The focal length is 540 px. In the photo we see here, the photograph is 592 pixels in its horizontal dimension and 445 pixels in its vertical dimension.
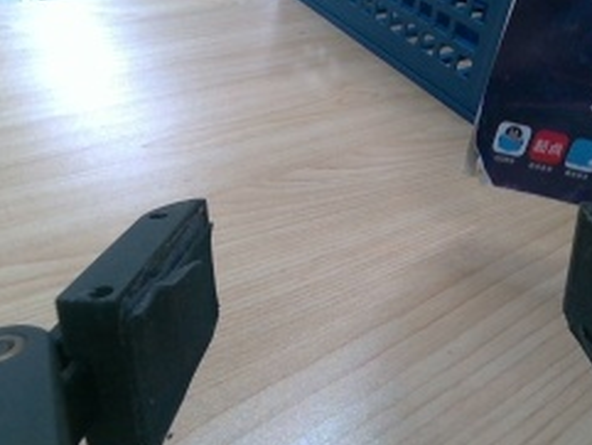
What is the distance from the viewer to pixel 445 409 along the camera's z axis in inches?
7.39

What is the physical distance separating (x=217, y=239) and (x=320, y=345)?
7.3 centimetres

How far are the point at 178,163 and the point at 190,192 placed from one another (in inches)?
0.97

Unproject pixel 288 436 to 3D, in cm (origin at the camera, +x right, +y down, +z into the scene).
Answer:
(-0.2, 7.3, 17.9)

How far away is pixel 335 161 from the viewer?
299 millimetres

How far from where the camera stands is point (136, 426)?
7.7 centimetres

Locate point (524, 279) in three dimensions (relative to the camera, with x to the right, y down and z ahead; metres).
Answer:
(0.107, 0.026, 0.238)

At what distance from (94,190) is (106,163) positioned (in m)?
0.022

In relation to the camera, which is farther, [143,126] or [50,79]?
[50,79]

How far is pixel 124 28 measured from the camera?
0.402m

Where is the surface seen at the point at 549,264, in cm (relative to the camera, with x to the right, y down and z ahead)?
(12.3, 2.0, 24.5)

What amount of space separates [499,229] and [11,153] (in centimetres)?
25.0

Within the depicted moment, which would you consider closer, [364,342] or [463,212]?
[364,342]

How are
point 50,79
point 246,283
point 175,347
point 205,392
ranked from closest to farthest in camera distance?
point 175,347 < point 205,392 < point 246,283 < point 50,79

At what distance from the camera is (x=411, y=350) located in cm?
20.7

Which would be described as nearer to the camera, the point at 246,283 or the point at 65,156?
the point at 246,283

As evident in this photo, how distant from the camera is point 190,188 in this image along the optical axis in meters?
0.274

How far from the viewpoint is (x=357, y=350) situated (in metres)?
0.206

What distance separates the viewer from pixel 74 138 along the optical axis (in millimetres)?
300

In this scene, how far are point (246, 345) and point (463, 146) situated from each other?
18.9 cm

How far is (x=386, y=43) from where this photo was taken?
1.276ft

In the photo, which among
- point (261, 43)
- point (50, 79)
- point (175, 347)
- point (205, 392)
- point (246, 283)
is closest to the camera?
point (175, 347)
